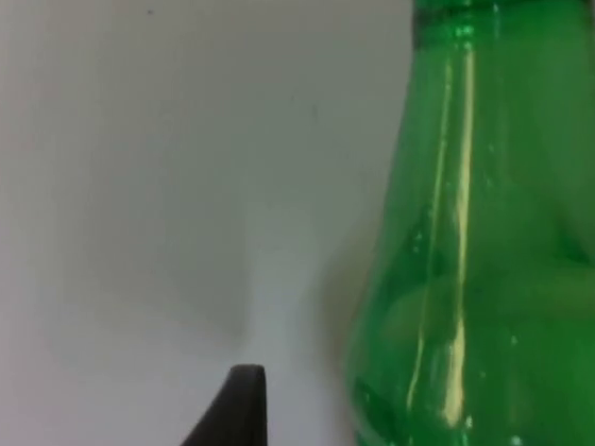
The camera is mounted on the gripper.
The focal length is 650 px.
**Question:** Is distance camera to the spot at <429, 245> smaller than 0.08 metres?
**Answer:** nope

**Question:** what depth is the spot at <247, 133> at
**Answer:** about 13.3 centimetres

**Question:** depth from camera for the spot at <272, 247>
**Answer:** about 13.9 centimetres

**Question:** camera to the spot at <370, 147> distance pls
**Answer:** about 13.5 centimetres

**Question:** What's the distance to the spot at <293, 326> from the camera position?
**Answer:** about 14.4 centimetres

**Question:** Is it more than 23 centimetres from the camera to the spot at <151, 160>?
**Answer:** nope

